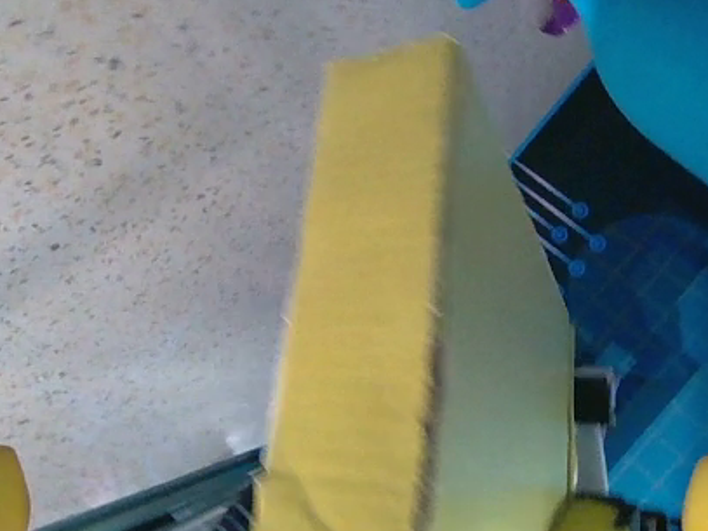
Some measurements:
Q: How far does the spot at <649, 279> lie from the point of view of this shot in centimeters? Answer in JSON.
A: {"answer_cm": 76.0}
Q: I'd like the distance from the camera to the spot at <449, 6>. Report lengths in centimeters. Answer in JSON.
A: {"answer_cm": 35.7}
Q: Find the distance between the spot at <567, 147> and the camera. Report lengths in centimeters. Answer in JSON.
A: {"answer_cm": 79.8}
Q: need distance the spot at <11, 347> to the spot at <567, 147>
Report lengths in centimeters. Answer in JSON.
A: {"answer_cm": 68.4}
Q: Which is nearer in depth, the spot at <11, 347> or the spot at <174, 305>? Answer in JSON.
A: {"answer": "spot at <11, 347>"}
